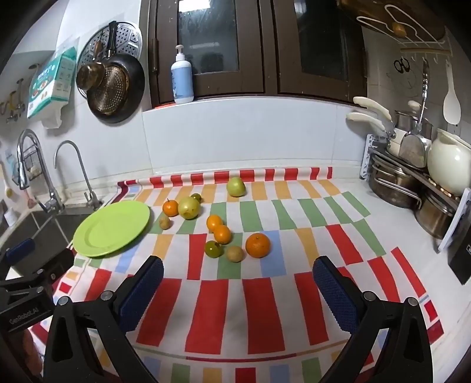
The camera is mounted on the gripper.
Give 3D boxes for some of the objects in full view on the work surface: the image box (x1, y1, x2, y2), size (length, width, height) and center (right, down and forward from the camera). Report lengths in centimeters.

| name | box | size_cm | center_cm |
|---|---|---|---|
| orange fruit | [245, 233, 271, 258] | [3.9, 2.6, 3.2] | [3.6, 9.1, 28.4] |
| small green fruit | [205, 240, 222, 258] | [2.8, 1.7, 2.3] | [-3.6, 9.9, 28.8] |

